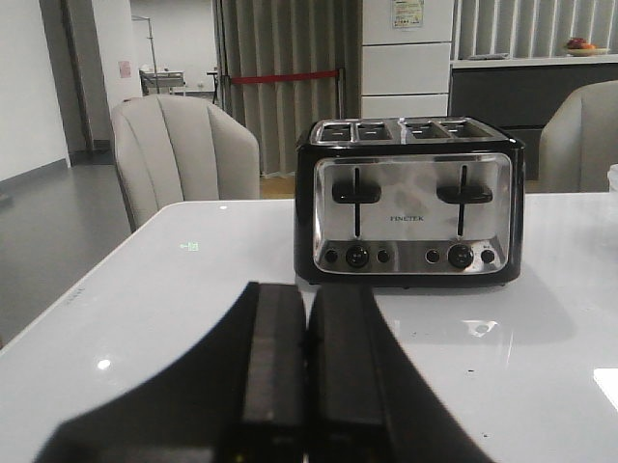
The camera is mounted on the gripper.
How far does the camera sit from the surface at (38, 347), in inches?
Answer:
18.8 in
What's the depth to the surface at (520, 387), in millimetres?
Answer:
395 mm
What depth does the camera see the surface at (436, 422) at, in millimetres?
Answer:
71 mm
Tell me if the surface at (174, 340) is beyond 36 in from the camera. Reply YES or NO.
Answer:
NO
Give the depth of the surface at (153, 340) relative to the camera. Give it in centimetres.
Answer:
48.2 cm
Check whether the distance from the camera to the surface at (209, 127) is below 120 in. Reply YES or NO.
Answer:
YES
